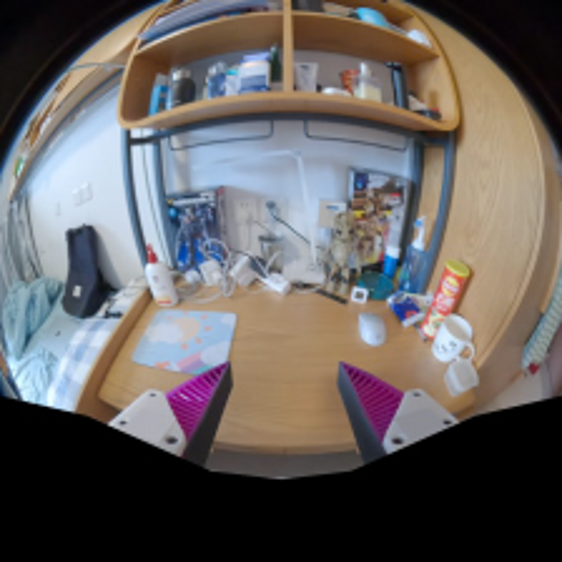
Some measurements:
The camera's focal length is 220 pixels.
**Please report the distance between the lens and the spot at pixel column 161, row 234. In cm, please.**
Its depth is about 74.6 cm.

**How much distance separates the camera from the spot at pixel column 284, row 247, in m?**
Approximately 0.777 m.

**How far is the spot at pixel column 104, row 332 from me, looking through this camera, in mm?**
Somewhere near 529 mm.

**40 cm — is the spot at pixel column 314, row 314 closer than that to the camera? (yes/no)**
no

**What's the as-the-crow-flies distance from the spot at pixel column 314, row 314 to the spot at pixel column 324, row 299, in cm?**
That's roughly 7.4 cm.

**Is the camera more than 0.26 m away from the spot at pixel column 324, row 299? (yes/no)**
yes

